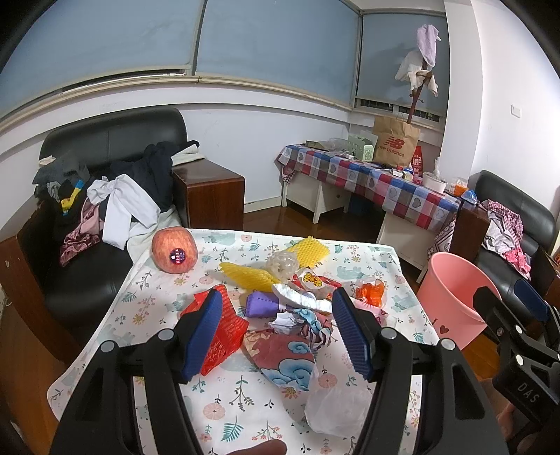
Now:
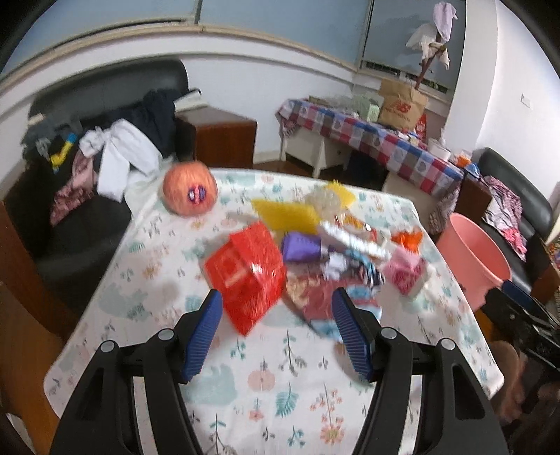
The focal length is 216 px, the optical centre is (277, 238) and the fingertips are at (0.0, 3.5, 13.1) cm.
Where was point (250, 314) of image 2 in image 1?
[211, 358]
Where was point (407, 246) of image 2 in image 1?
[370, 298]
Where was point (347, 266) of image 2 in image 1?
[295, 323]
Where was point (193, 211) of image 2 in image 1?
[176, 270]
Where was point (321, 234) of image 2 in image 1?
[276, 294]
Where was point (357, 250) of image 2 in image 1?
[307, 307]
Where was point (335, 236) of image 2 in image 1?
[286, 296]
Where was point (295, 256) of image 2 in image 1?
[257, 312]
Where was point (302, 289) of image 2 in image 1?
[255, 342]
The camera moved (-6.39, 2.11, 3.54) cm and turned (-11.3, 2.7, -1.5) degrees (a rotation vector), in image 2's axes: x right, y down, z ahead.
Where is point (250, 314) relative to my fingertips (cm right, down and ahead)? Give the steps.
Match in image 1: (211, 358)
Lens distortion: too large to triangulate
Depth: about 18.2 cm
Right of the camera: about -2.4 cm
Down from the camera: about 6.7 cm
From the fingertips = (right, down, depth) - fingertips = (-2.4, 6.7, 18.2) - (0.0, 3.5, 13.1) = (-2.4, 3.2, 5.1) cm
If I closed now, would that point be between the fingertips? no
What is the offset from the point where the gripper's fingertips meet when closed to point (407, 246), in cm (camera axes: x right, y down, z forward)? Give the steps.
Match in image 1: (370, 298)
Lens distortion: too large to triangulate
Depth: about 25.9 cm
Right of the camera: about 17.9 cm
Down from the camera: about 1.1 cm
From the fingertips = (right, down, depth) - fingertips = (17.9, 1.1, 25.9) - (0.0, 3.5, 13.1) = (17.9, -2.4, 12.8) cm
If I closed now, would that point be between the fingertips? no
